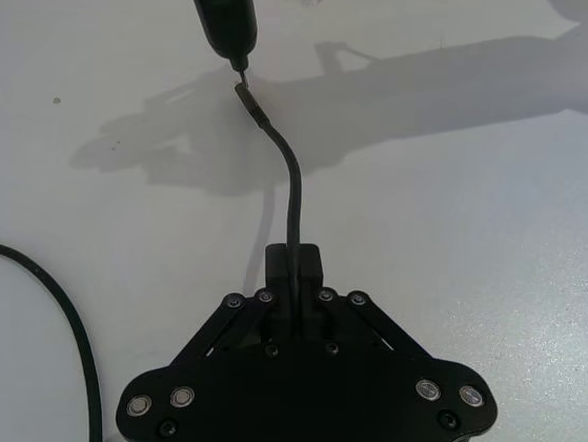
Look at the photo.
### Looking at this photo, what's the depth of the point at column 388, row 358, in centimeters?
10.6 cm.

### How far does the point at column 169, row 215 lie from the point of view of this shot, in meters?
0.210 m.

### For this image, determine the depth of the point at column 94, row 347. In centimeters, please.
18.1 cm.

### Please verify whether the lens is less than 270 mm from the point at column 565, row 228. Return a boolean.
True

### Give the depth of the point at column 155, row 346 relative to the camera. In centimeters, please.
17.9 cm.

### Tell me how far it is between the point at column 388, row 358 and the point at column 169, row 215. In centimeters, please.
14.1 cm.

